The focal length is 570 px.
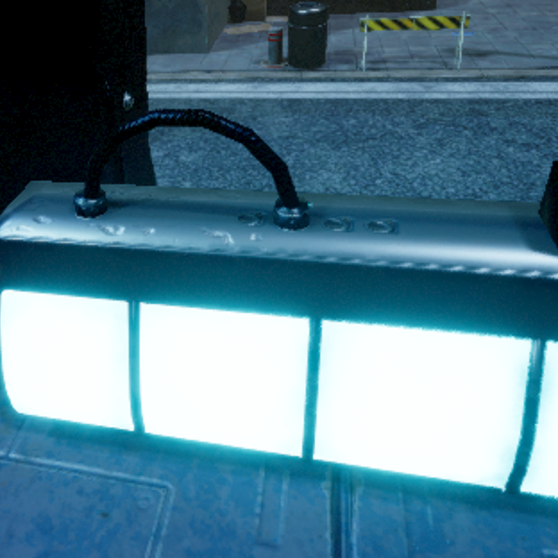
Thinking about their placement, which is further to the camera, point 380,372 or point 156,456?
point 156,456

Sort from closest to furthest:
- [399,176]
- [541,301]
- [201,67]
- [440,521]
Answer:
[541,301], [440,521], [399,176], [201,67]

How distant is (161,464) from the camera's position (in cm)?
104

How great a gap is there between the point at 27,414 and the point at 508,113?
24.8 ft

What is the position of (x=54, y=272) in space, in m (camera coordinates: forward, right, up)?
(0.88, -0.37, 0.01)

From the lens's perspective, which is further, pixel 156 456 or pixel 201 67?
pixel 201 67

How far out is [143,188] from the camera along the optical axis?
971 mm

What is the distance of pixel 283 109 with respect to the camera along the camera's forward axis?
765 cm

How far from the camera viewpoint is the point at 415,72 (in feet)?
28.6

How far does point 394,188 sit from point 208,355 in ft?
17.3

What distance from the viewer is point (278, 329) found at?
2.96 ft

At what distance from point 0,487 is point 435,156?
6.20 metres

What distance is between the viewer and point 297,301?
2.87ft

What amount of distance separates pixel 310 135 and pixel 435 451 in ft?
20.9

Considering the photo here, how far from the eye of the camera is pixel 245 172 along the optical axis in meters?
6.20

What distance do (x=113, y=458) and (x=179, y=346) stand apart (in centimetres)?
28

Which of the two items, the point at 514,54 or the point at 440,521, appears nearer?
the point at 440,521

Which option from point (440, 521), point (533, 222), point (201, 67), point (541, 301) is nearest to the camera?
point (541, 301)

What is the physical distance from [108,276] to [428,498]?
0.63m

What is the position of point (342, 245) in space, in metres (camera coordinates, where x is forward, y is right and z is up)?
(0.85, 0.08, 0.05)

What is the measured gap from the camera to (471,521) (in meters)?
1.01

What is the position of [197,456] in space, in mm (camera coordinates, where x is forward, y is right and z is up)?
(1053, -154, -313)

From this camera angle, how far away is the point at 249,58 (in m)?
9.40
